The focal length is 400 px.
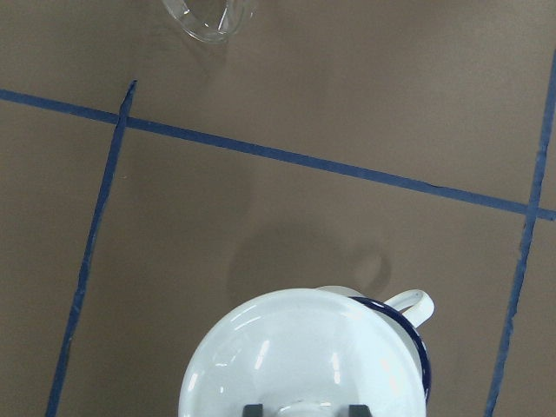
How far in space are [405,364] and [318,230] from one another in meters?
0.20

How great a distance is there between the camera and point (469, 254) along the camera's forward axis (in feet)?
1.23

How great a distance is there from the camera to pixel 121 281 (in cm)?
37.1

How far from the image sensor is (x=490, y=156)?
14.90 inches

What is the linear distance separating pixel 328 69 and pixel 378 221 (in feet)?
0.49

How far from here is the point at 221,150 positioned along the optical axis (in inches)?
14.81

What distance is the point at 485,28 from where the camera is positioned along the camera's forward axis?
383mm

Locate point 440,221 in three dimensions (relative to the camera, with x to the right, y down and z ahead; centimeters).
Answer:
(15.0, 0.9, 37.6)

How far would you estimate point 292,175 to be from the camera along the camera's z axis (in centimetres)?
37.6

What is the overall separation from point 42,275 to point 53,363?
0.08 m

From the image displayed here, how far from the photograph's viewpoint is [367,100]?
14.93 inches

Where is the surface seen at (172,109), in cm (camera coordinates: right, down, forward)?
(-9.9, -9.5, 37.7)

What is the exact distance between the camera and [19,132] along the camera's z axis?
1.230 ft

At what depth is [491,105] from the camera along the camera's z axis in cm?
38.0

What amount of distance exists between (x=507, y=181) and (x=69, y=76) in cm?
42.2

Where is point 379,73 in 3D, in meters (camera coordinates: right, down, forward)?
(0.095, -0.129, 0.380)

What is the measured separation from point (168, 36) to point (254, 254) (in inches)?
8.66

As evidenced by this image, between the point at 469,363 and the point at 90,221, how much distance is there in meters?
0.37
